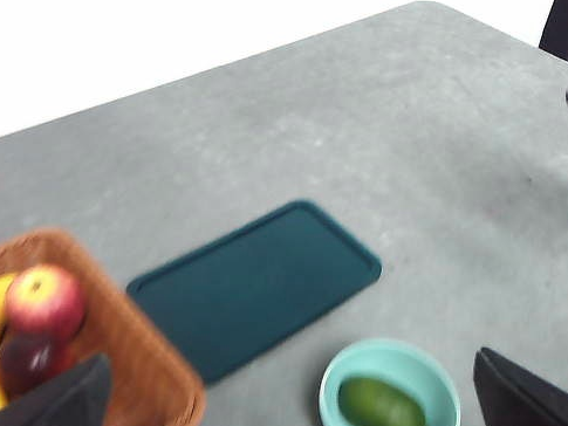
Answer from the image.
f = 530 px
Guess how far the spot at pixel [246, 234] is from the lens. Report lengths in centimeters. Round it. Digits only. 66
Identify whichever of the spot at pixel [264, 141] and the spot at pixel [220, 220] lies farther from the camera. spot at pixel [264, 141]
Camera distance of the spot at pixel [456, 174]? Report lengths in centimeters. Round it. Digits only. 76
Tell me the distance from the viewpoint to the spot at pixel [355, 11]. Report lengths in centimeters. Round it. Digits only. 108
